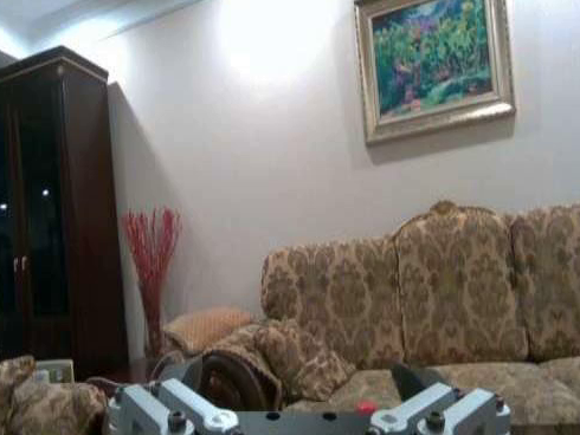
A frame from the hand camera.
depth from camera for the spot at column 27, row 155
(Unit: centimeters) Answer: 245.4 cm.
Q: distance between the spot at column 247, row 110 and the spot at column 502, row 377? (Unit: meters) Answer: 1.761 m.
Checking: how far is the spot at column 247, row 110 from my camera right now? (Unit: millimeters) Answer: 2469 mm.
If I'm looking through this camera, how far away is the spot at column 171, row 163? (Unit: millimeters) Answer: 2604 mm.
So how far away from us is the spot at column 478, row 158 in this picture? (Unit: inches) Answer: 83.4 in.
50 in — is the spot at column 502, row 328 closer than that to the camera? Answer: Nope.
